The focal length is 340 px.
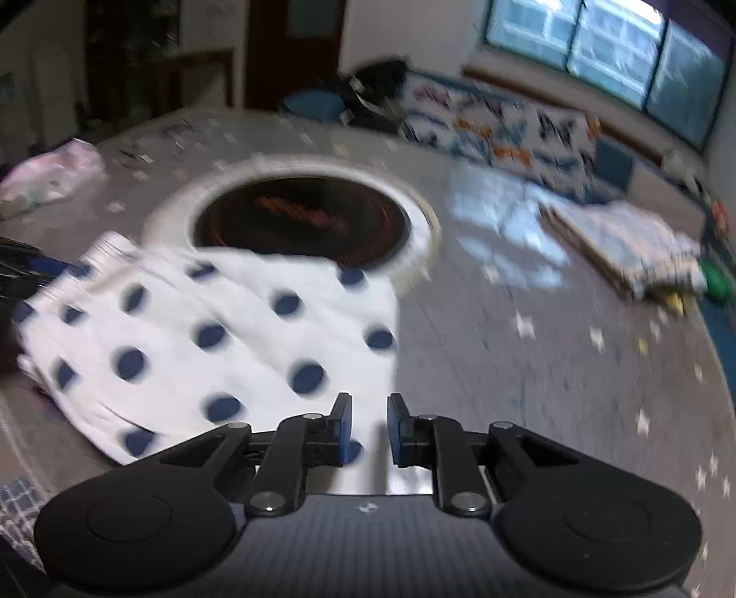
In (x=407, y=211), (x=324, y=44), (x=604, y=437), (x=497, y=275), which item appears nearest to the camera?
(x=604, y=437)

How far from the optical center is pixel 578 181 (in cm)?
149.9

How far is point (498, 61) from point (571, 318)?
2553mm

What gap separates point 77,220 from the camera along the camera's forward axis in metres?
0.304

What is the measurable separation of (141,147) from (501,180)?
2.112 ft

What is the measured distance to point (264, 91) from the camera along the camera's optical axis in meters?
2.284

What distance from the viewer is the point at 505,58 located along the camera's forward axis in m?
1.815

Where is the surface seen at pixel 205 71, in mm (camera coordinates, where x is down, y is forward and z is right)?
(-2136, 2148, -1387)

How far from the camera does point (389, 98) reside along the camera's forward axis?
1529 millimetres

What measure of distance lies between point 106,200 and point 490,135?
1.807 m

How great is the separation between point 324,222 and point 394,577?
33.6 cm

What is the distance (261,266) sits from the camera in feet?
0.831

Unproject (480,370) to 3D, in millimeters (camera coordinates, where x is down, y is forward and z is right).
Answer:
(37, 232, 81)

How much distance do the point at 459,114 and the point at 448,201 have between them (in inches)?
61.76

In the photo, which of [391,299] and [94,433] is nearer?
[94,433]

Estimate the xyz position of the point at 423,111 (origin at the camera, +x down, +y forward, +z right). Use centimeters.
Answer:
(-113.6, 162.3, 31.6)

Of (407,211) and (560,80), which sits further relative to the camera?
(560,80)

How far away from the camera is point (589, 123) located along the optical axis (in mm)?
1343

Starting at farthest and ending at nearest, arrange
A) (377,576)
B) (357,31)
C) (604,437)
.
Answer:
1. (357,31)
2. (604,437)
3. (377,576)

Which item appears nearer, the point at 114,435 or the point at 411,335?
the point at 114,435

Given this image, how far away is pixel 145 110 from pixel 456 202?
448.1 cm

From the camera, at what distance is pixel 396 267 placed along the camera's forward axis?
0.299 metres

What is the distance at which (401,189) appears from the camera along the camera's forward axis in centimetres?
41.9
